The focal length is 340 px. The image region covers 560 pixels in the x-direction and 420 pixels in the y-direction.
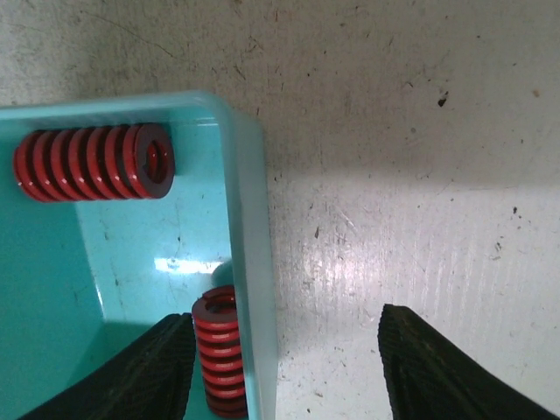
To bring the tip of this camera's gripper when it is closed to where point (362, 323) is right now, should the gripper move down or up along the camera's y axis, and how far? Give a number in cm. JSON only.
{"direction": "down", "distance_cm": 2.2}

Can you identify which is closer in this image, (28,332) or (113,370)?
(113,370)

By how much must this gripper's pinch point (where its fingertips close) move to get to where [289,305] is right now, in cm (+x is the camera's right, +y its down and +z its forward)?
(0.5, 1.4, 6.7)

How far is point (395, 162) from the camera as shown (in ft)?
0.453

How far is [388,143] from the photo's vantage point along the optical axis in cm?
13.7

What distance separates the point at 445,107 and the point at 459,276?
0.073 meters

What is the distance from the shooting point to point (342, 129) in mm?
137

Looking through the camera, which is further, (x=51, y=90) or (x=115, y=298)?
(x=115, y=298)

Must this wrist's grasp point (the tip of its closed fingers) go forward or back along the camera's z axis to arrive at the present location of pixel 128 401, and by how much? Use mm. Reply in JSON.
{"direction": "back", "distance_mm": 37}

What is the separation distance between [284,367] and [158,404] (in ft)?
0.353

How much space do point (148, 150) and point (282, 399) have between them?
14.4cm

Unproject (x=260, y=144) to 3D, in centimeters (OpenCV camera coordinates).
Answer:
(-0.7, -2.5, 13.3)

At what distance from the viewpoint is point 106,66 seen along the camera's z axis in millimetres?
141

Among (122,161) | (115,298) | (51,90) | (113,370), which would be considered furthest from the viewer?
(115,298)

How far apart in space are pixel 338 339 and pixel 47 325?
133 millimetres

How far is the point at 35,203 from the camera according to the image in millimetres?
141

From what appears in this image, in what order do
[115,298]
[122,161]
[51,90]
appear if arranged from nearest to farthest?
[122,161] < [51,90] < [115,298]

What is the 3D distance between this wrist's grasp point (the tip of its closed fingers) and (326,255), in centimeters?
6.3

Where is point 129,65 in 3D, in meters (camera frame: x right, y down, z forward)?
(-0.061, -0.059, 0.140)

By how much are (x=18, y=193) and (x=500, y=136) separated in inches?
7.51

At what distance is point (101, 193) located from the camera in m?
0.132

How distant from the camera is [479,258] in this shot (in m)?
0.145

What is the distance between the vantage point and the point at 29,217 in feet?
0.455

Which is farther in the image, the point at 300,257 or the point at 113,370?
the point at 300,257

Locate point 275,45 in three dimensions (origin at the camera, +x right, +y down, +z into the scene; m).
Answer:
(-0.001, -0.063, 0.131)

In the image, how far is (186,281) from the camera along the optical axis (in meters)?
0.166
